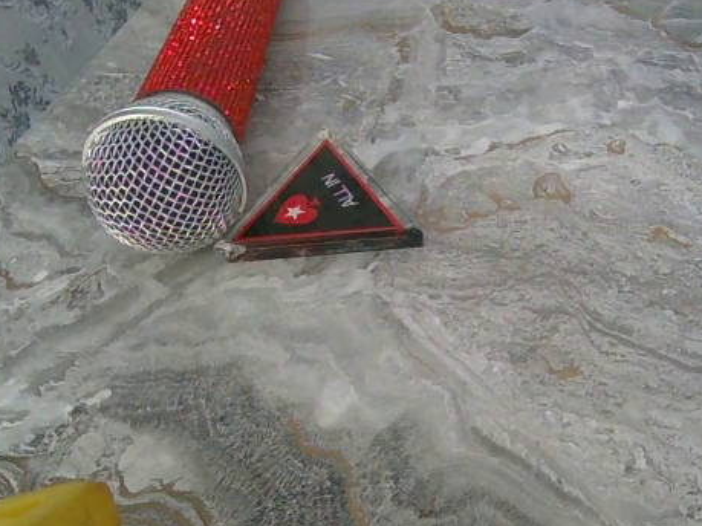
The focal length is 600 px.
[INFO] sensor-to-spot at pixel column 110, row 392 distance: 187 millimeters
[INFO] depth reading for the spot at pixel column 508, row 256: 195 millimeters
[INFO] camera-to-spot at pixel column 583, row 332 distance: 172 millimeters
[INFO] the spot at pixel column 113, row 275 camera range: 219 millimeters
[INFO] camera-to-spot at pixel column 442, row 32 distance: 291 millimeters
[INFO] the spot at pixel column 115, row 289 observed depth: 215 millimeters
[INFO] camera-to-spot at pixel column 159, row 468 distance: 168 millimeters
